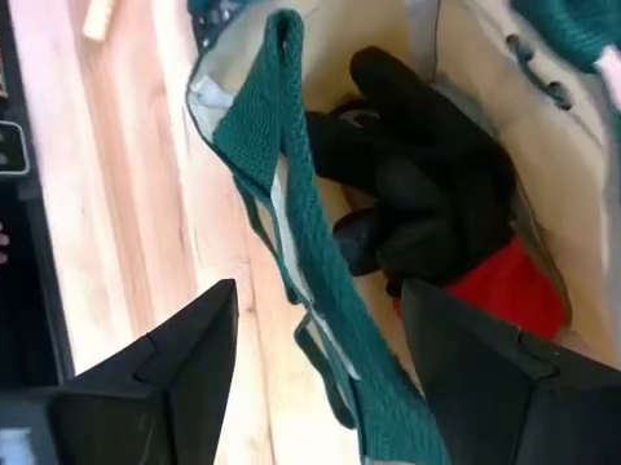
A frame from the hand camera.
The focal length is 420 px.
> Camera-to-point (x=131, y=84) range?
310 mm
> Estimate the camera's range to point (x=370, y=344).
115 mm
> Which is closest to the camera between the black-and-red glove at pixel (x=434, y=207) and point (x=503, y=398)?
point (x=503, y=398)
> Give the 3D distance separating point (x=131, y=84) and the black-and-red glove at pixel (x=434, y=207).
250 mm
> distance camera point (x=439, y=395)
89 mm
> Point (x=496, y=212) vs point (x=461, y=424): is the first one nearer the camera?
no
